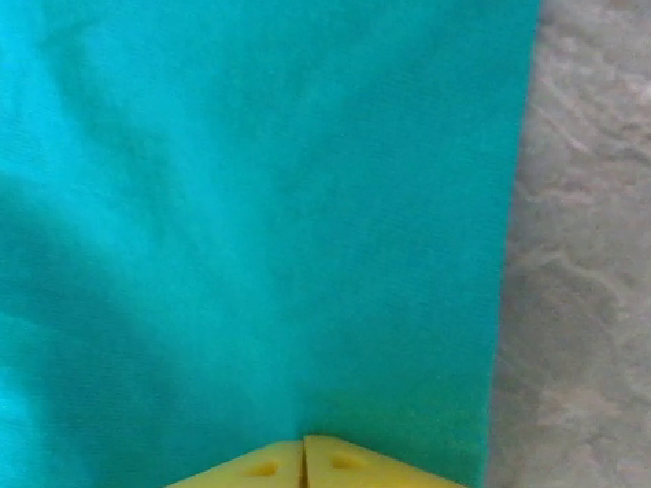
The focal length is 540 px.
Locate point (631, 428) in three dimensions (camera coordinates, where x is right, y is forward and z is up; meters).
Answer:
(0.043, 0.075, -0.026)

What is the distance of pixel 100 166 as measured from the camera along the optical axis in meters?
0.077

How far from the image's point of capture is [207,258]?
3.13 inches

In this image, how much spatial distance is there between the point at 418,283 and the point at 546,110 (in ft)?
0.088

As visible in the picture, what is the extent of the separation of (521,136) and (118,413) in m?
0.079

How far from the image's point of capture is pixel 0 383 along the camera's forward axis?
91 millimetres

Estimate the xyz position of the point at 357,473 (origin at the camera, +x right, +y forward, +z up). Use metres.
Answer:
(0.004, 0.075, -0.033)

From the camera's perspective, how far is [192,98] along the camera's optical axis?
70 mm

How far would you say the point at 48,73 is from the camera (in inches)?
2.88

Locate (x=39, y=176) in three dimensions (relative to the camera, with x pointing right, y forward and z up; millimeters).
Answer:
(-44, 80, 10)

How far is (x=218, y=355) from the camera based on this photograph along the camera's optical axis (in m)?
0.086

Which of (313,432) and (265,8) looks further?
(313,432)

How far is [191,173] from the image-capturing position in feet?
0.245

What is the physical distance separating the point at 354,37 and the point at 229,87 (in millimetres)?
17

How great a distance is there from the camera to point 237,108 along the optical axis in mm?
69

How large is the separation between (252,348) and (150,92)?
41 mm

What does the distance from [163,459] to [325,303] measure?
1.82 inches

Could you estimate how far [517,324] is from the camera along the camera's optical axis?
0.244 feet

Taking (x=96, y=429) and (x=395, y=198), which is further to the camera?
(x=96, y=429)
